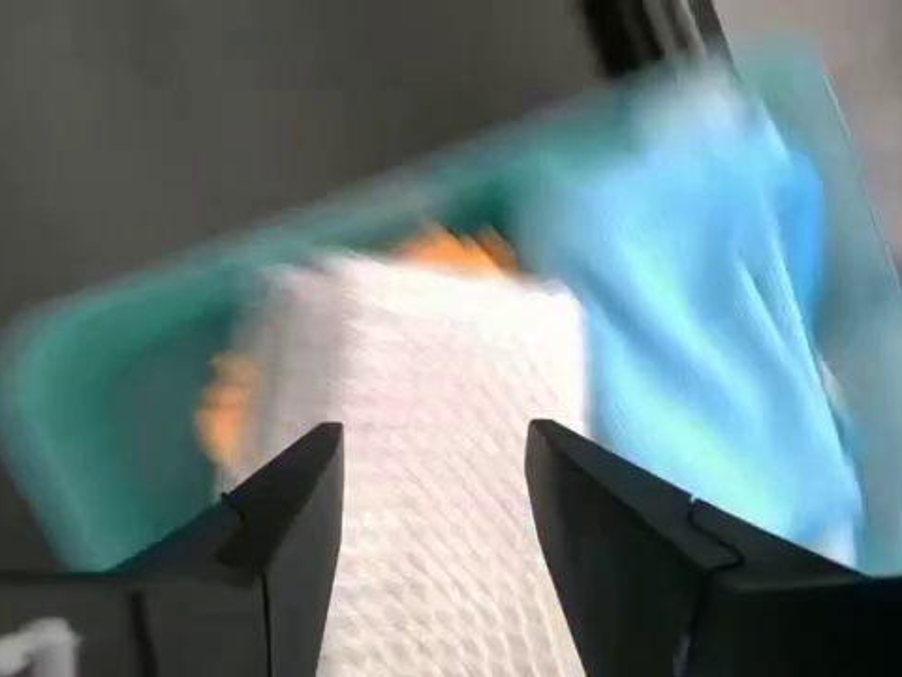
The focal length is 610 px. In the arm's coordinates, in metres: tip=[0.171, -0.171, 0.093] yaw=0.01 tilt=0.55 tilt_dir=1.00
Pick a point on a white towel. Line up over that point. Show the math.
White towel: at (418, 433)
Spot straight below the gripper: (310, 424)
Offset right in the picture: about 0.020 m
Offset up in the picture: about 0.000 m
Picture right, in the arm's axes = (cos(yaw), sin(yaw)) = (cos(0.01), sin(0.01)) = (1.000, 0.010)
Picture up, in the arm's axes = (-sin(yaw), cos(yaw)) = (-0.010, 1.000)
Move = offset right * picture right + offset up * picture up = 0.020 * (1.000, 0.010) + 0.000 * (-0.010, 1.000) = (0.020, 0.000) m
New position = tip + move = (0.171, -0.171) + (0.020, 0.000) = (0.191, -0.171) m
Distance to move = sqrt(0.020^2 + 0.000^2) = 0.02000 m
Already lined up (within 0.02 m)? 0.02000 >= 0.02, so no
